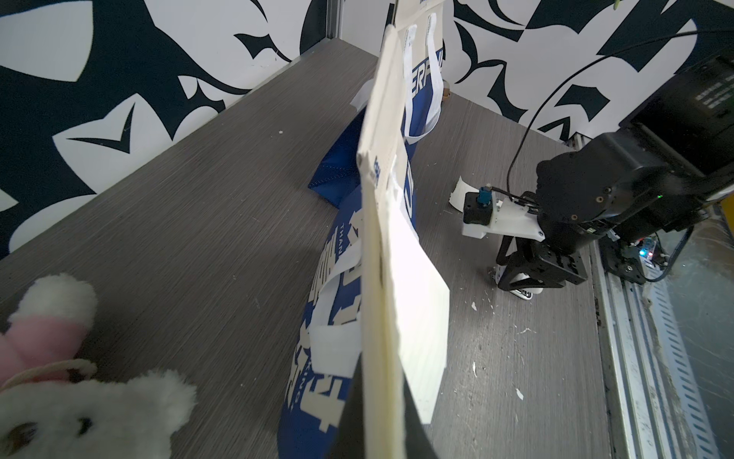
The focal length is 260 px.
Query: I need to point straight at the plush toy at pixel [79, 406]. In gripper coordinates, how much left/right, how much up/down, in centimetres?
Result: It's 20.2 cm left and 9.8 cm down in the gripper's frame.
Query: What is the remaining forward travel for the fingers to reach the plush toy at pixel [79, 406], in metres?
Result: 0.041 m forward.
